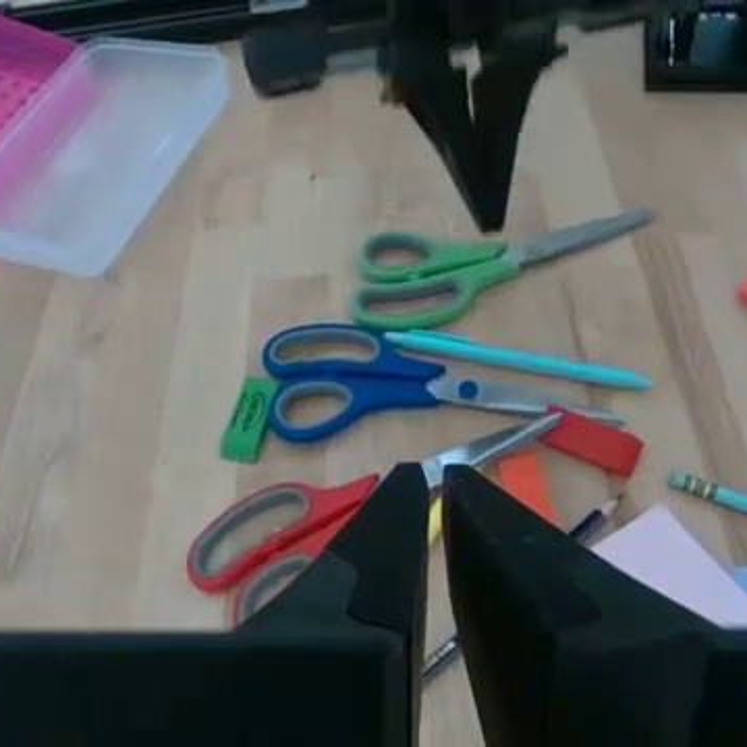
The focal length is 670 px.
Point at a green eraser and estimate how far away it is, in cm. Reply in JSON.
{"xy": [247, 422], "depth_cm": 36.3}
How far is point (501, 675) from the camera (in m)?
0.075
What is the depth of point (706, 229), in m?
0.404
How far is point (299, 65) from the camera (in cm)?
26.7
